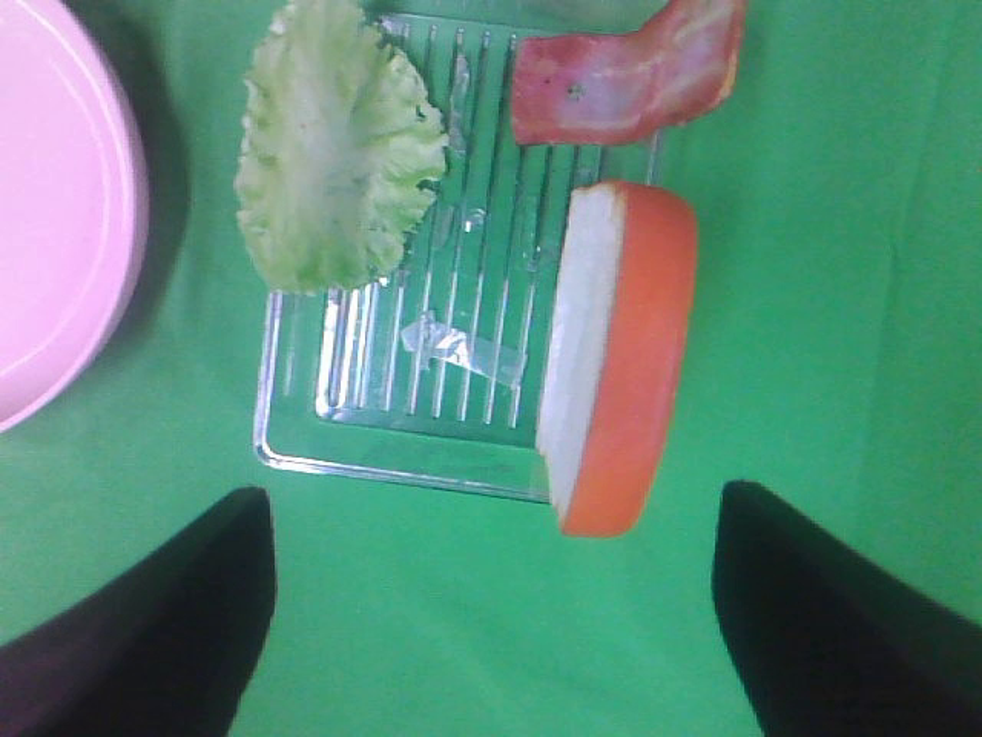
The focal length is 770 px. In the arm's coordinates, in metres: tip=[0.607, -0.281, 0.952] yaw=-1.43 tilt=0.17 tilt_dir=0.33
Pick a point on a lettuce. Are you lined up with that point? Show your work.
Lettuce: at (342, 161)
Going straight down, the gripper lands at: (496, 321)
Gap right in the picture: about -0.062 m
Gap up in the picture: about 0.064 m
Picture right, in the arm's axes = (cos(yaw), sin(yaw)) = (cos(-1.43), sin(-1.43)) = (0.140, -0.990)
Picture up, in the arm's axes = (-sin(yaw), cos(yaw)) = (0.990, 0.140)
Move = gap right * picture right + gap up * picture up = -0.062 * (0.140, -0.990) + 0.064 * (0.990, 0.140) = (0.055, 0.070) m
New position = tip + move = (0.607, -0.281) + (0.055, 0.070) = (0.662, -0.211) m
Length of the move = sqrt(0.055^2 + 0.070^2) = 0.089 m
Lined up (within 0.02 m)? 0.089 >= 0.02, so no
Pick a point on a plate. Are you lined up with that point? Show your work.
Plate: at (72, 172)
Going straight down, the gripper lands at: (496, 321)
Gap right in the picture: about -0.168 m
Gap up in the picture: about 0.058 m
Picture right, in the arm's axes = (cos(yaw), sin(yaw)) = (cos(-1.43), sin(-1.43)) = (0.140, -0.990)
Picture up, in the arm's axes = (-sin(yaw), cos(yaw)) = (0.990, 0.140)
Move = gap right * picture right + gap up * picture up = -0.168 * (0.140, -0.990) + 0.058 * (0.990, 0.140) = (0.034, 0.174) m
New position = tip + move = (0.607, -0.281) + (0.034, 0.174) = (0.641, -0.107) m
Length of the move = sqrt(0.034^2 + 0.174^2) = 0.177 m
Lined up (within 0.02 m)? 0.177 >= 0.02, so no
